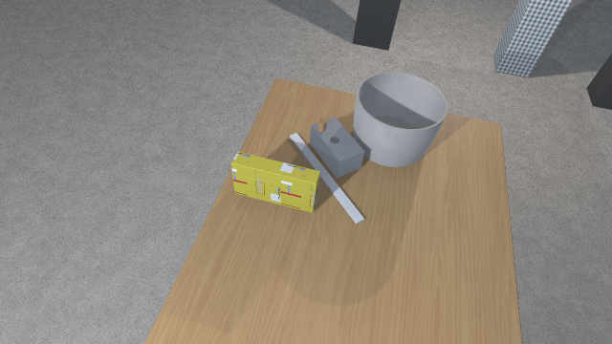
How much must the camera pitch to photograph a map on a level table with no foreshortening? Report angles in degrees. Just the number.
41
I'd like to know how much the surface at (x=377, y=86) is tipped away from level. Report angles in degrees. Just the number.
87
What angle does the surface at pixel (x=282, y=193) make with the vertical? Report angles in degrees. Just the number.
0
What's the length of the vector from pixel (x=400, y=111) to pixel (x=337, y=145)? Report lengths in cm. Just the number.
21.9
